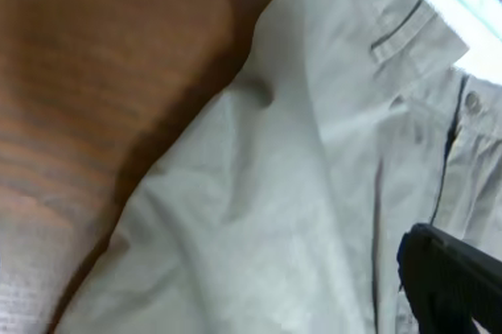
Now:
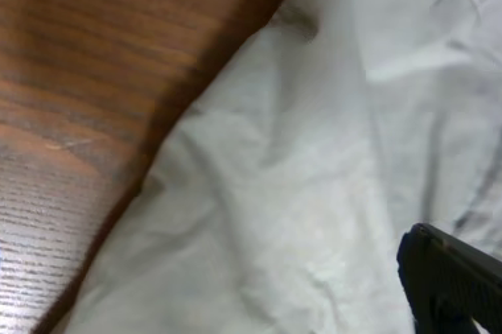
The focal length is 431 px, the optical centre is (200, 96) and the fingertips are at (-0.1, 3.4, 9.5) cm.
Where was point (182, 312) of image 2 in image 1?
out of view
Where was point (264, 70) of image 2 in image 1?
[225, 130]
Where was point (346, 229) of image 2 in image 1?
[308, 282]
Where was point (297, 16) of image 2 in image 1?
[255, 81]
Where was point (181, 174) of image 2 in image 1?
[146, 232]
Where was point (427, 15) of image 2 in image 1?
[370, 80]
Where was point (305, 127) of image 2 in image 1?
[264, 185]
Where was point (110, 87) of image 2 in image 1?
[85, 142]
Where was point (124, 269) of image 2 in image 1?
[89, 330]
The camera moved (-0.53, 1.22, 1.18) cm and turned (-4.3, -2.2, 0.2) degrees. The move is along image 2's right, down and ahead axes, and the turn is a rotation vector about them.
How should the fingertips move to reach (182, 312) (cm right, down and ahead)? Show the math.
In image 1: out of view, so can't triangulate
Estimated depth ≈ 21.6 cm
Right of the camera = (x − centre x) × depth ÷ focal length = (182 − 200) × 21.6 ÷ 431 = -0.9 cm
Down from the camera = (y − centre y) × depth ÷ focal length = (312 − 96) × 21.6 ÷ 431 = 10.8 cm
Offset = (right, down, depth) − fingertips = (-0.9, 10.8, 21.6) − (-0.1, 3.4, 9.5) = (-0.8, 7.4, 12.1) cm
Would closing now pinch that exact spot? no
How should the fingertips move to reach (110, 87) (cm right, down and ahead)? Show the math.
In image 1: (85, 142)
Lens distortion: small
With the camera's turn undone = (85, 142) rotated by (4.3, 2.2, -0.2) degrees = (103, 110)
Disparity in y = 110 − 87 = 23 px
Pixels from centre = 110 − 96 = 14 px
Depth = (focal length × move down − pixels from centre × move ahead) ÷ disparity = (431 × 1.22 − 14 × 1.18) ÷ 23 = (525.82 − 16.52) ÷ 23 = 509.3 ÷ 23 = 22.1 cm
Right of the camera = (x − centre x) × depth ÷ focal length = (110 − 200) × 22.1 ÷ 431 = -4.6 cm
Down from the camera = (y − centre y) × depth ÷ focal length = (87 − 96) × 22.1 ÷ 431 = -0.5 cm
Offset = (right, down, depth) − fingertips = (-4.6, -0.5, 22.1) − (-0.1, 3.4, 9.5) = (-4.5, -3.9, 12.6) cm
Would closing now pinch that exact spot? no
